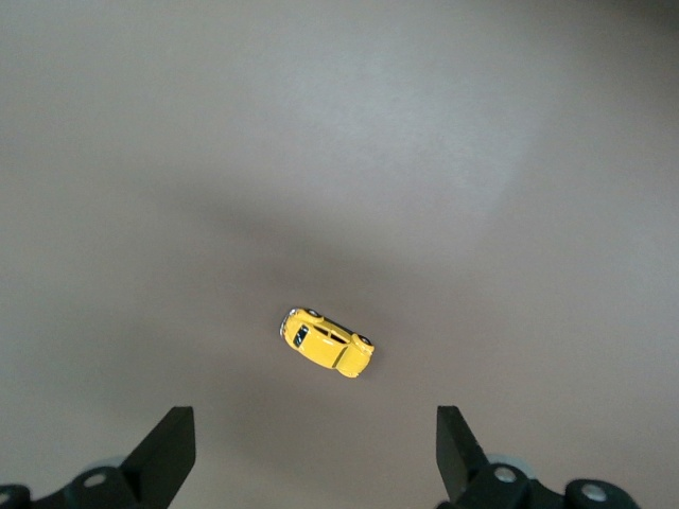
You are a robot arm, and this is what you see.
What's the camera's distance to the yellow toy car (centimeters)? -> 44.9
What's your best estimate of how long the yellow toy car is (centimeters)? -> 10.7
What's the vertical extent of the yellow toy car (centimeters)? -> 3.8
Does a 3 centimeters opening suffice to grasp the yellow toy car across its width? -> no
